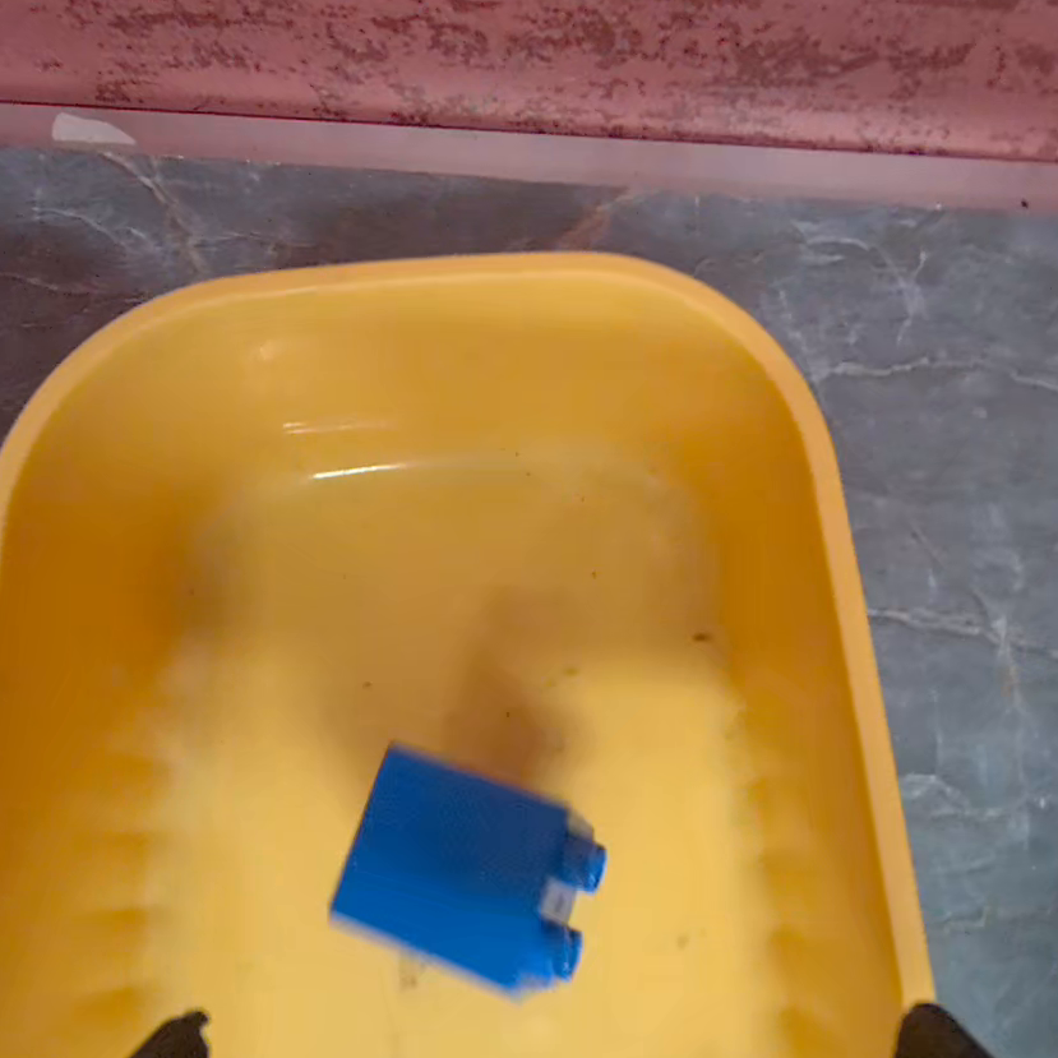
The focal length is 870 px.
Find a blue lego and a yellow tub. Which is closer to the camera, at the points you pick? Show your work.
Blue lego: at (463, 863), depth ≈ 17.3 cm
Yellow tub: at (397, 365), depth ≈ 19.8 cm
Comparison: 17.3 < 19.8
Closer to the camera: blue lego
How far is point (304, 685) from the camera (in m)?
0.21
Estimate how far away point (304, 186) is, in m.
0.26
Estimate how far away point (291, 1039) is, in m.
0.19
